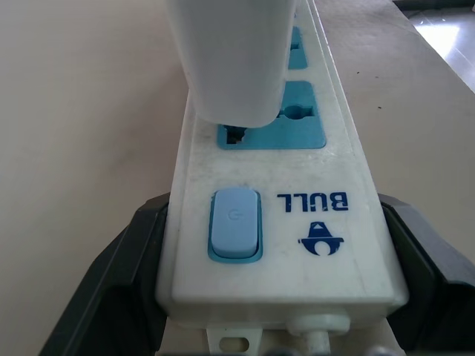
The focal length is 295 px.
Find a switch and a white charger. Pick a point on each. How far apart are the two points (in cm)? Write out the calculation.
Switch: pixel (235, 224), depth ~ 7.1 cm
White charger: pixel (230, 60), depth ~ 6.3 cm
Offset across the image ~ 3.7 cm
Depth offset = 7.1 - 6.3 = 0.8 cm
Straight-line distance = sqrt(offset across the image**2 + depth offset**2) = sqrt(3.7**2 + 0.8**2) = 3.8 cm
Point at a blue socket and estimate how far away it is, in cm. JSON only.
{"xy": [296, 123], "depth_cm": 9.4}
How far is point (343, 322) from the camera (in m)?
0.070
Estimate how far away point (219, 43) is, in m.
0.060
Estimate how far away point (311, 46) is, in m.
0.122
